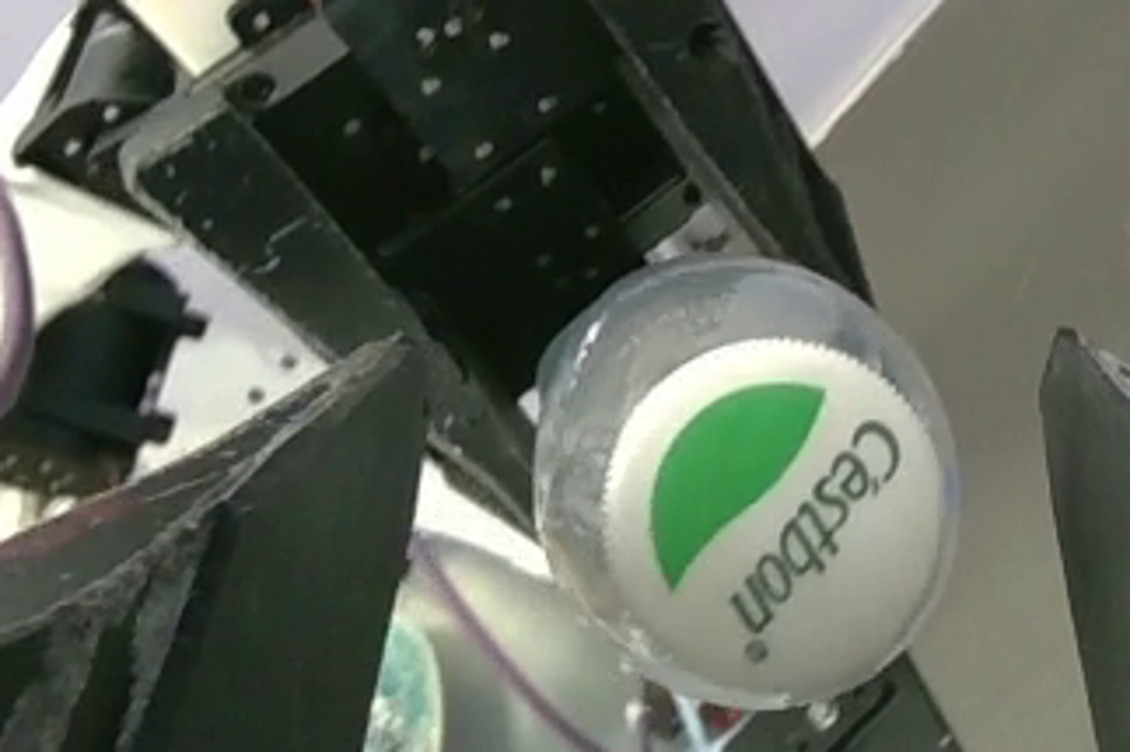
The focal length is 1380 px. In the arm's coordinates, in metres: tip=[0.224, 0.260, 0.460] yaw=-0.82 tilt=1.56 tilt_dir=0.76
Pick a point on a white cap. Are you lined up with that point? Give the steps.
White cap: pixel (781, 498)
Where the gripper would land, going straight down: (734, 365)
Gap right in the image ≈ 0.013 m
Gap up in the image ≈ -0.021 m
Image right, in the arm's axes = (cos(yaw), sin(yaw)) = (cos(-0.82), sin(-0.82)) = (0.682, -0.731)
Image up, in the arm's axes = (-sin(yaw), cos(yaw)) = (0.731, 0.682)
Move = gap right · image right + gap up · image up = 0.013 · (0.682, -0.731) + (-0.021) · (0.731, 0.682) = (-0.006, -0.024) m
New position = tip + move = (0.224, 0.260) + (-0.006, -0.024) = (0.218, 0.236) m
Distance to move = √((-0.006)² + (-0.024)²) = 0.025 m
Lined up (within 0.02 m)? 0.025 ≥ 0.02, so no
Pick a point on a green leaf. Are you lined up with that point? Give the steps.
Green leaf: pixel (743, 438)
Where the gripper would land, going straight down: (734, 365)
Gap right in the image ≈ 0.013 m
Gap up in the image ≈ -0.019 m
Image right, in the arm's axes = (cos(yaw), sin(yaw)) = (cos(-0.82), sin(-0.82)) = (0.682, -0.731)
Image up, in the arm's axes = (-sin(yaw), cos(yaw)) = (0.731, 0.682)
Move = gap right · image right + gap up · image up = 0.013 · (0.682, -0.731) + (-0.019) · (0.731, 0.682) = (-0.005, -0.022) m
New position = tip + move = (0.224, 0.260) + (-0.005, -0.022) = (0.219, 0.238) m
Distance to move = √((-0.005)² + (-0.022)²) = 0.023 m
Lined up (within 0.02 m)? 0.023 ≥ 0.02, so no
